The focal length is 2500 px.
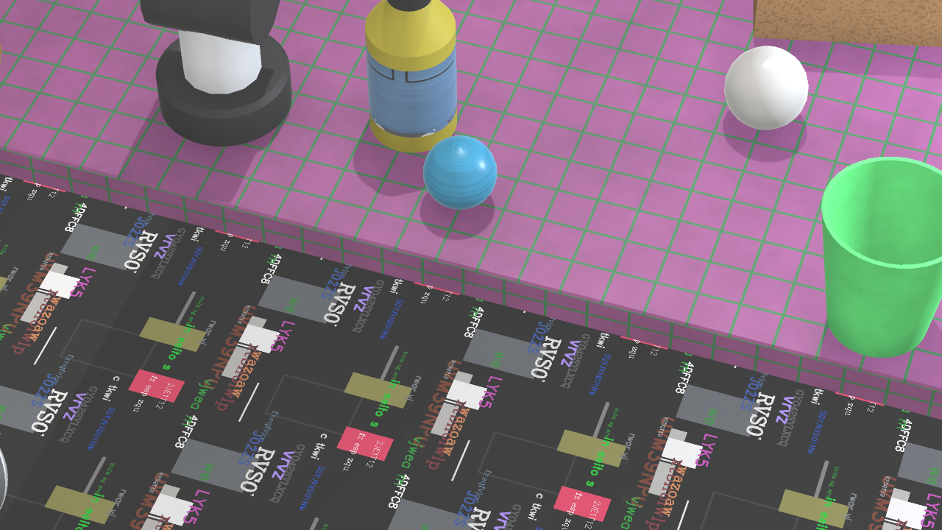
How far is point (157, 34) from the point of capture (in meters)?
1.772

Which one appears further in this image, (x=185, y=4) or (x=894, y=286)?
(x=185, y=4)

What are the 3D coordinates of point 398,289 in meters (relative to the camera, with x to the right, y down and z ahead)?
(-0.071, 0.024, 2.443)

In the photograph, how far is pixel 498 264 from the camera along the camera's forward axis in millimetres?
1630

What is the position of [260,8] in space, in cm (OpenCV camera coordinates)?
(-13.7, -16.7, 162.9)

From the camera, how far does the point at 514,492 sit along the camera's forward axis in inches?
89.94

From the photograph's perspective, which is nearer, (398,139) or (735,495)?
(398,139)

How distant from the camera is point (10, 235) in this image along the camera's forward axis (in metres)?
2.492

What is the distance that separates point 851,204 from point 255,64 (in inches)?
16.29

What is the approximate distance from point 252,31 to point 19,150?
19.7 centimetres

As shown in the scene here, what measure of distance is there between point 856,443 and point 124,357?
2.286 ft

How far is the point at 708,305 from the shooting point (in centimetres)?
160.7

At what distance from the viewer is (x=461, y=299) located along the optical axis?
7.987 ft

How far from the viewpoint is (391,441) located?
232.3cm

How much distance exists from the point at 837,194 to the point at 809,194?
12.3cm

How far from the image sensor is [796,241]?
1642 mm

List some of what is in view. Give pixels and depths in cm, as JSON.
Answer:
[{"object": "cup", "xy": [887, 230], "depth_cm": 158.6}]

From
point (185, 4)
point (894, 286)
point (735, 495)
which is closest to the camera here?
point (894, 286)
